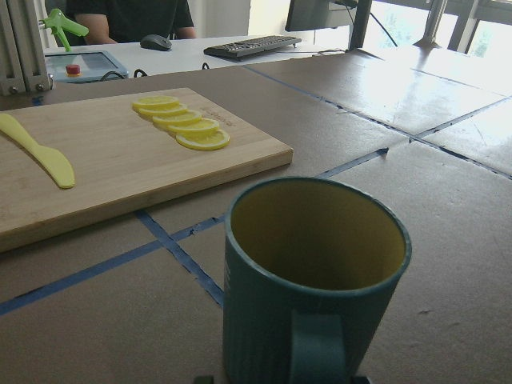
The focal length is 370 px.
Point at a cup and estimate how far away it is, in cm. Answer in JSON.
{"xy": [318, 252], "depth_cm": 21.2}
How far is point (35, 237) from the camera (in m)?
0.270
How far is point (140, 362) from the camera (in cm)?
20.3
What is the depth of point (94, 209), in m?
0.291
